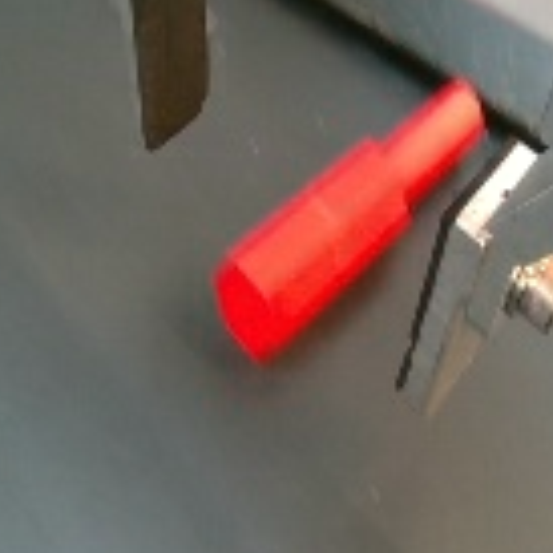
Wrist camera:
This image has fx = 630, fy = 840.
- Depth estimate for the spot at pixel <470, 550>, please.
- About 0.141 metres.
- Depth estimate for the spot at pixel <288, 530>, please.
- About 0.139 metres.
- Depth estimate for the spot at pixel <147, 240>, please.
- About 0.184 metres.
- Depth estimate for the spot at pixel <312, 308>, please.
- About 0.163 metres.
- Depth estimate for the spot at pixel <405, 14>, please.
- About 0.239 metres.
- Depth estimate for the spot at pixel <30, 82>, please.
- About 0.220 metres.
